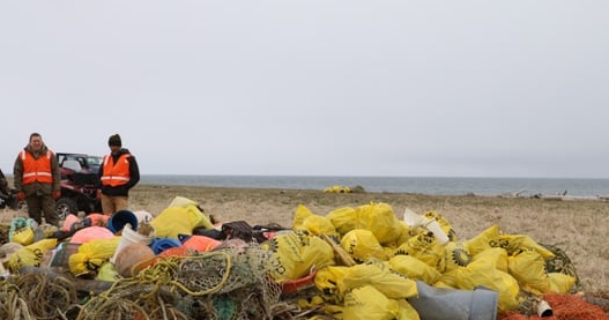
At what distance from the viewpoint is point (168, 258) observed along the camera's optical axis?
446 centimetres

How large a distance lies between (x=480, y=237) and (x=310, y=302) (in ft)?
7.22

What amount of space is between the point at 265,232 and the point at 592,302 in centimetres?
323

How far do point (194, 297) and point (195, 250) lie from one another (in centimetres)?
77

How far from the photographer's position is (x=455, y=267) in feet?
17.6

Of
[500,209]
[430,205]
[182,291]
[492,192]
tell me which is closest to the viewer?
[182,291]

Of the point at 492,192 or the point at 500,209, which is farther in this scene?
the point at 492,192

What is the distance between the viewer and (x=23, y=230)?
6467 mm

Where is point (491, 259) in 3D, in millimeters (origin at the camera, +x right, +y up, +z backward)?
(1677, -891, -5277)

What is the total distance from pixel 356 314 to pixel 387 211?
173 cm

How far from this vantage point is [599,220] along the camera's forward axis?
12.8 metres

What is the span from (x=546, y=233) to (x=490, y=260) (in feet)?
19.3

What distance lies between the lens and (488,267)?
5.07m

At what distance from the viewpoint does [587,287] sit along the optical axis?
6581 mm

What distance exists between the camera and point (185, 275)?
4131mm

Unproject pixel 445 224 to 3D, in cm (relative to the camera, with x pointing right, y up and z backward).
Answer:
(157, -72, -659)

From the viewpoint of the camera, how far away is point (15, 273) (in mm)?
5413

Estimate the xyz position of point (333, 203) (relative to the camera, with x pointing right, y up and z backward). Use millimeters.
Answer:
(908, -1372, -18738)

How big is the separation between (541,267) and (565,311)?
859 millimetres

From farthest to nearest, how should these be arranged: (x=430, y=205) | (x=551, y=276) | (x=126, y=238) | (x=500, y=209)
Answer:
(x=430, y=205)
(x=500, y=209)
(x=551, y=276)
(x=126, y=238)

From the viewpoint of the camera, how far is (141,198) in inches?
770

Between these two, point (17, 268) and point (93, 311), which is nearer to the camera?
point (93, 311)

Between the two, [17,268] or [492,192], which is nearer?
[17,268]
